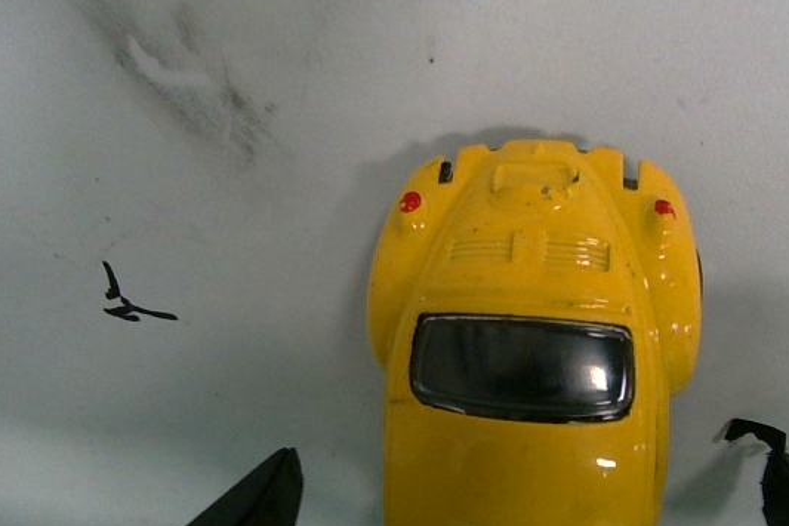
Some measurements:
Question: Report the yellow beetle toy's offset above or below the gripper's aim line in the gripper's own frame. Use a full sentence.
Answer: To bring the jaws onto the yellow beetle toy vertically in the wrist view, the gripper should travel 3.1 centimetres up.

